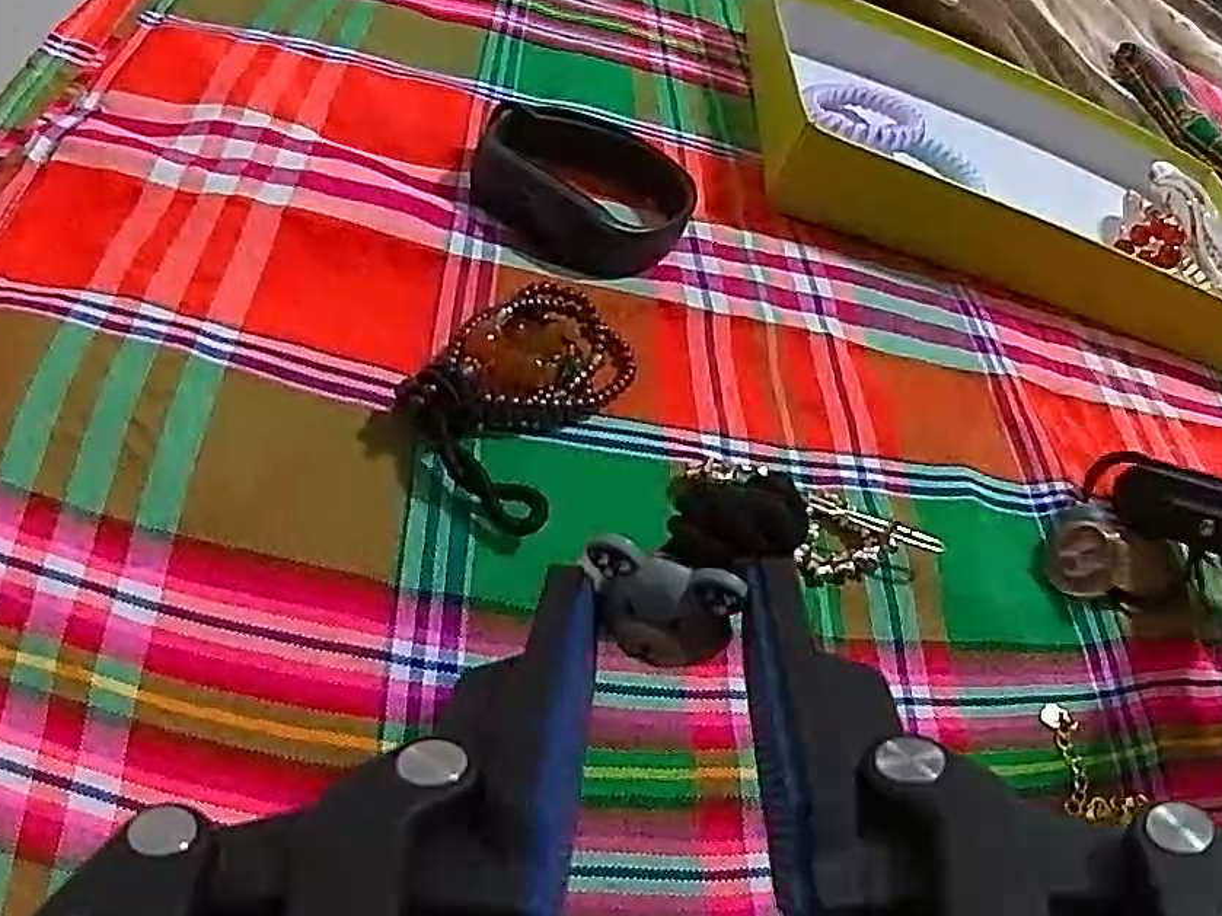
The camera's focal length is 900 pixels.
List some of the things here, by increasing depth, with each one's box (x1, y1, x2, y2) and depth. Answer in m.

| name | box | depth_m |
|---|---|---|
| gold chain bracelet | [1038, 702, 1151, 827] | 0.169 |
| beaded bracelet | [393, 283, 636, 537] | 0.203 |
| black wristband | [469, 102, 696, 277] | 0.261 |
| purple coil hair tie | [805, 82, 925, 154] | 0.347 |

